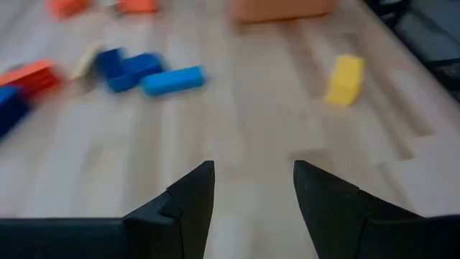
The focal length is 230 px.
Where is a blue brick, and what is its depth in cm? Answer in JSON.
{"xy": [163, 83], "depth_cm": 29.8}
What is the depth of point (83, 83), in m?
0.30
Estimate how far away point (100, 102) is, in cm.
29.8
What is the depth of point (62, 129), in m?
0.27
